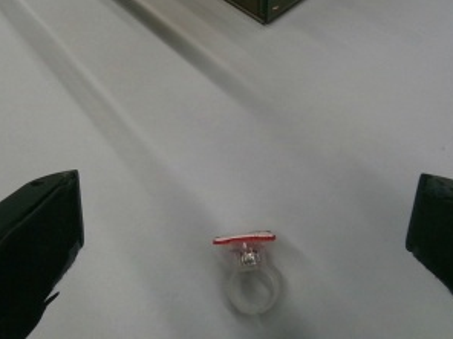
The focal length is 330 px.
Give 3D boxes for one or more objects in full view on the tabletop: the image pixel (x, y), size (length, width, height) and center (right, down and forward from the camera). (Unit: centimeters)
1. clear plastic ring: [253, 287], [2.8, 2.2, 1.8], [0.9, 4.1, 13.5] cm

